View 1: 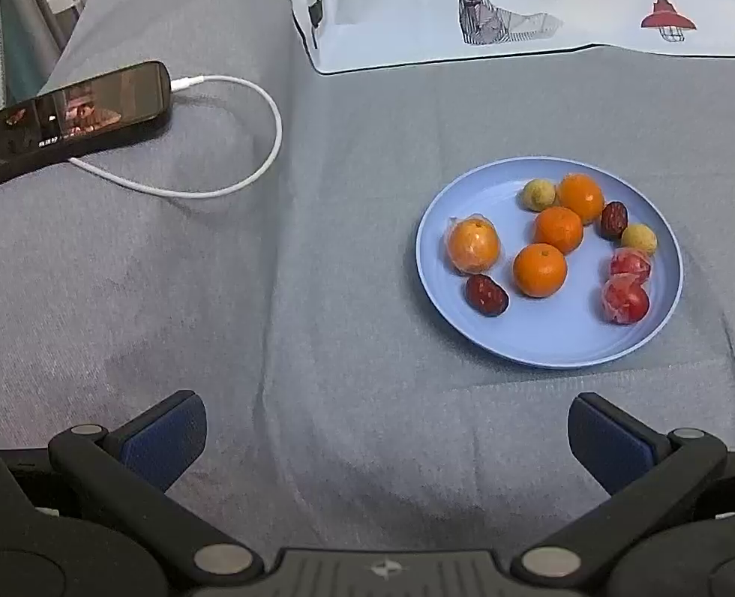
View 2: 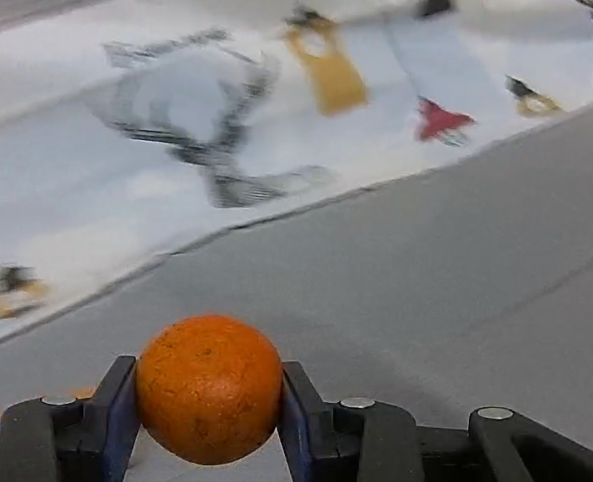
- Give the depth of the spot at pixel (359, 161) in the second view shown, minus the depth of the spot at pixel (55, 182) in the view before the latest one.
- 34.0 cm
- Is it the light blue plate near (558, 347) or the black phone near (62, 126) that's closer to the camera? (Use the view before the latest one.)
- The black phone
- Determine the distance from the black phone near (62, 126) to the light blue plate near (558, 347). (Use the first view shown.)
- 36.2 cm
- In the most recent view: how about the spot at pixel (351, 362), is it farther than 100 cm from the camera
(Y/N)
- N
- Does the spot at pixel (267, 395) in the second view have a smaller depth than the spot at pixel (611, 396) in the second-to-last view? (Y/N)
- Y
